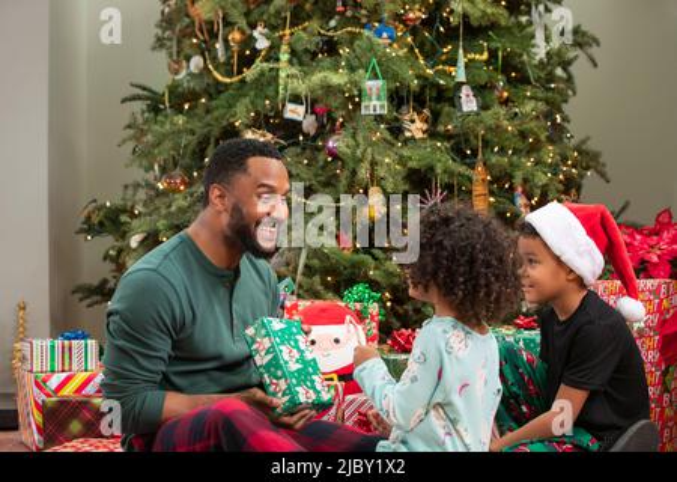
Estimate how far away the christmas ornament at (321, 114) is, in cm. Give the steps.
Opposite edges: (321, 104), (321, 123)
Actual size ≈ 8.8 cm
Size in the image = 123 - 104 = 19 px
Focal length ≈ 1040 px
Distance from the camera = focal length · actual size / size in the image = 1040 · 8.8 / 19 = 481.7 cm
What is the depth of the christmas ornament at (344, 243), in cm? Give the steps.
Opposite edges: (337, 232), (350, 251)
Actual size ≈ 10.2 cm
Size in the image = √((350 - 337)² + (251 - 232)²) = 23 px
Distance from the camera = focal length · actual size / size in the image = 1040 · 10.2 / 23 = 461.2 cm
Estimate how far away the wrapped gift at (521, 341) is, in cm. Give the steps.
Opposite edges: (492, 331), (540, 333)
Actual size ≈ 14.0 cm
Size in the image = √((540 - 492)² + (333 - 331)²) = 48 px
Distance from the camera = focal length · actual size / size in the image = 1040 · 14.0 / 48 = 303.3 cm
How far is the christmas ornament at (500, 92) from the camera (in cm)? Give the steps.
Opposite edges: (501, 78), (502, 105)
Actual size ≈ 12.4 cm
Size in the image = √((502 - 501)² + (105 - 78)²) = 27 px
Distance from the camera = focal length · actual size / size in the image = 1040 · 12.4 / 27 = 477.6 cm
